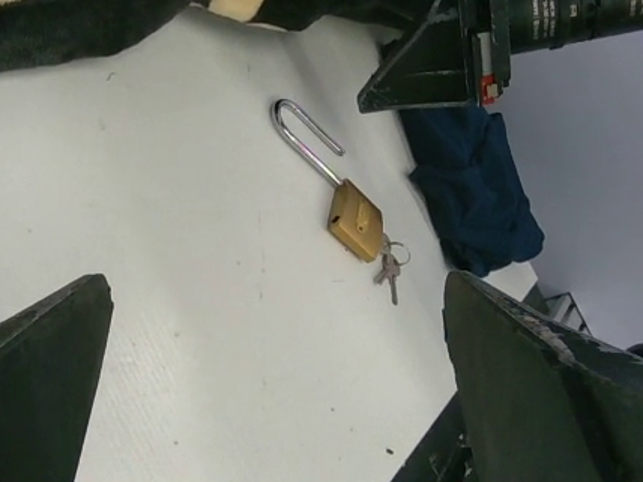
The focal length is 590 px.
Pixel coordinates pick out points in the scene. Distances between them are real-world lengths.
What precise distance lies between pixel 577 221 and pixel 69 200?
0.671 m

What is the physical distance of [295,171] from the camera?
1.463ft

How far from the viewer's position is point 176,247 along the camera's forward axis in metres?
0.330

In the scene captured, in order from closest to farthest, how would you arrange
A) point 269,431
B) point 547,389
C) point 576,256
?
point 547,389, point 269,431, point 576,256

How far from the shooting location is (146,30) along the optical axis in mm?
335

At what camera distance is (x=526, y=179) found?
2.615 ft

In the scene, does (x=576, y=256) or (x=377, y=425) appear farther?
(x=576, y=256)

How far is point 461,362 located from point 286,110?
1.198 feet

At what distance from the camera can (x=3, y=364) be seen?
0.291 feet

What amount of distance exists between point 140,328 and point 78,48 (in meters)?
0.150

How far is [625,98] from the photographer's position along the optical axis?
0.709m

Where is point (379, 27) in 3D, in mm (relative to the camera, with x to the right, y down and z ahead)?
(68, -251, 680)

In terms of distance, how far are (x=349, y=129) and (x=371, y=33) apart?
187 mm

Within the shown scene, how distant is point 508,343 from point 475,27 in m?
0.316

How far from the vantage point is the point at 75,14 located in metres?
0.277

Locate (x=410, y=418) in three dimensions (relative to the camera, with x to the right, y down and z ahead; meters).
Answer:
(0.064, 0.128, 0.436)

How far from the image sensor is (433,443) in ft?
1.502

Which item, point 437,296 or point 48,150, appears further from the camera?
point 437,296

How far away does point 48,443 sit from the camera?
0.346ft

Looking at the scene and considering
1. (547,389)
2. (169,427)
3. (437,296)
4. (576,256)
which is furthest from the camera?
(576,256)

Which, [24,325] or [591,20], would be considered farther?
[591,20]

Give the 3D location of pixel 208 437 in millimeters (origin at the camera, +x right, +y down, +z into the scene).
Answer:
(-58, 100, 299)

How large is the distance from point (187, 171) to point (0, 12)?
14.2 cm
